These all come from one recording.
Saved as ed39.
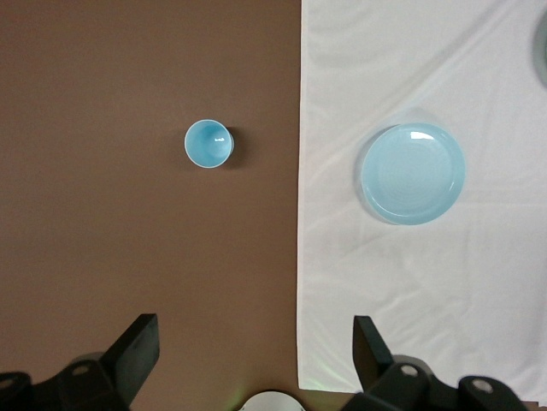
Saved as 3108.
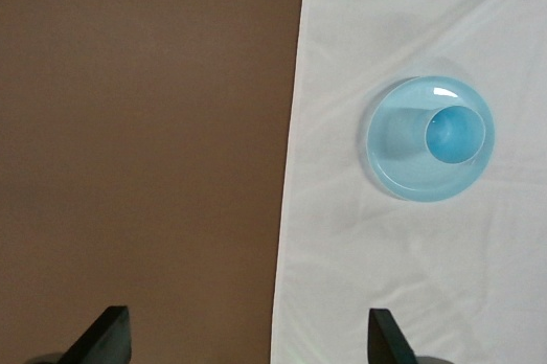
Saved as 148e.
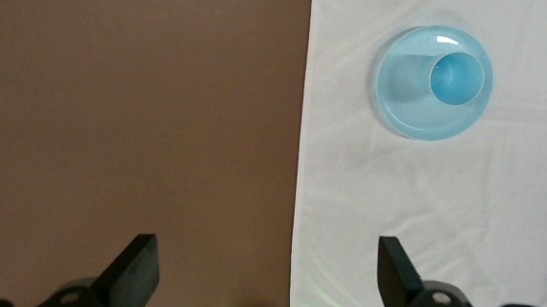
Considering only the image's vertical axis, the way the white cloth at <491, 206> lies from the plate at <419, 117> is down.
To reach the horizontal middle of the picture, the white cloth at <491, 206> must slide left.
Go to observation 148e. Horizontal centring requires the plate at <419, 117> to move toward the left.
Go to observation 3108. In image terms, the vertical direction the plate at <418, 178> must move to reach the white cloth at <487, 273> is down.
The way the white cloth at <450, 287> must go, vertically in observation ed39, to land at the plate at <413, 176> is up.
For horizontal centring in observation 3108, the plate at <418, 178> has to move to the left.
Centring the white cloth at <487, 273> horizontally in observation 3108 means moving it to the left.
